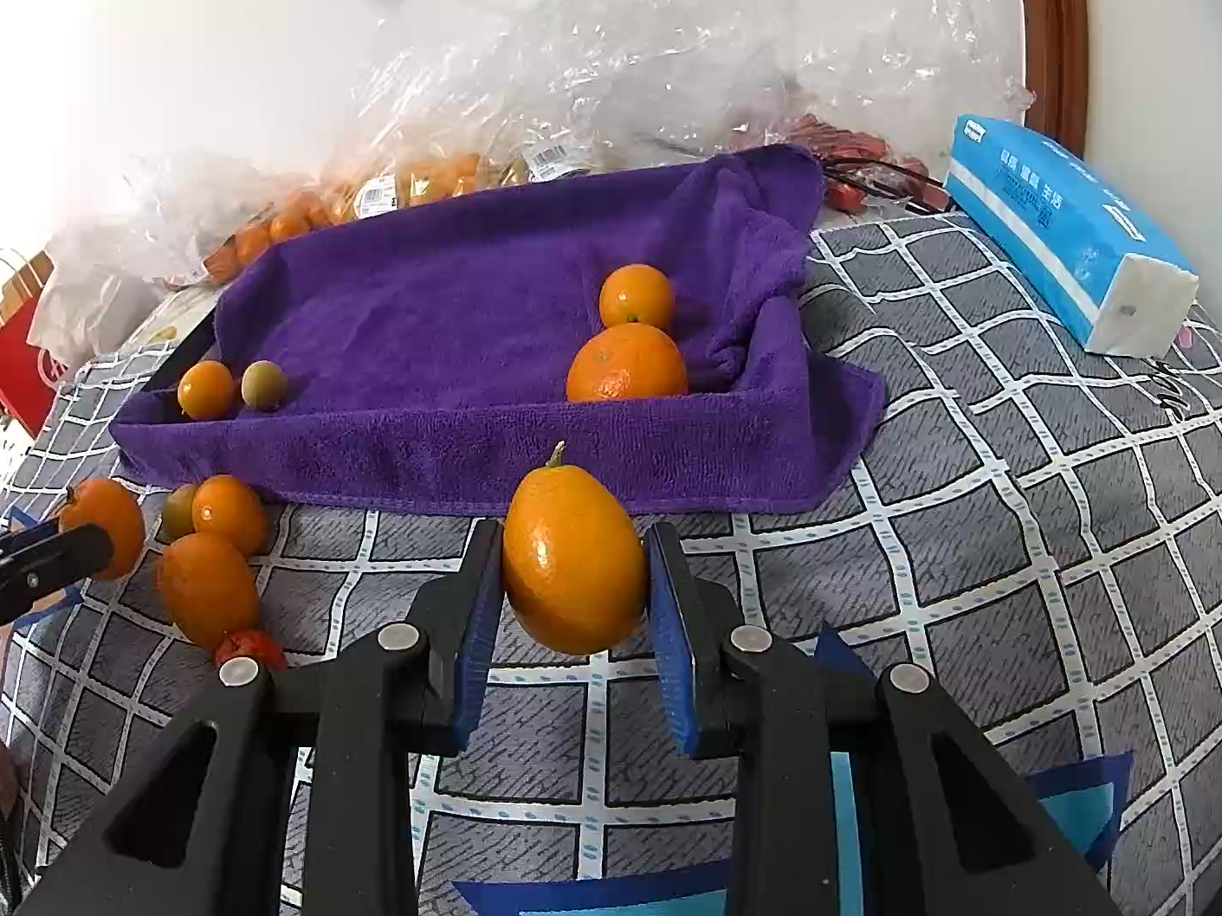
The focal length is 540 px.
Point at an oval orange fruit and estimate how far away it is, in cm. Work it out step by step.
Position in the image: (639, 294)
Edge pixels: (600, 293), (673, 298)
Apparent size = sqrt((673 - 600)^2 + (298 - 293)^2) = 73 px
True size ≈ 2.9 cm
Depth = focal length * true size / apparent size = 540 * 2.9 / 73 = 21.5 cm
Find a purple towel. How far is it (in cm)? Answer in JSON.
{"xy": [427, 333], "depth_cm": 26.2}
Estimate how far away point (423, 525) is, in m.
0.177
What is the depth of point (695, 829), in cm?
8.9
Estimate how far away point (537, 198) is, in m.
0.310
